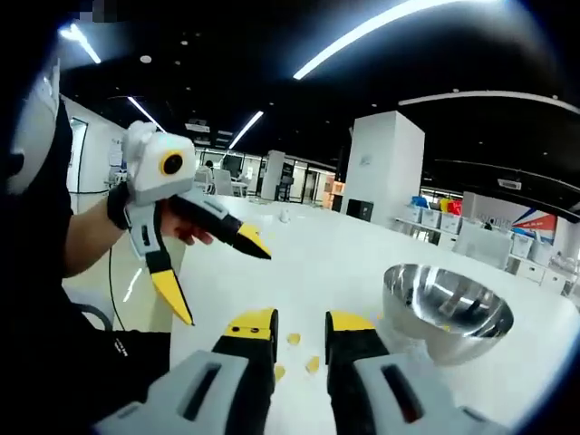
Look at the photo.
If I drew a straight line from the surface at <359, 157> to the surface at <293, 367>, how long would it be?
3521 millimetres

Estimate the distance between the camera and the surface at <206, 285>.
273 millimetres

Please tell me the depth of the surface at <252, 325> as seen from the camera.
79 millimetres

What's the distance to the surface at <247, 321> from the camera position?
83 millimetres

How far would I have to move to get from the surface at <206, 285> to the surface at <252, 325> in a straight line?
240 millimetres

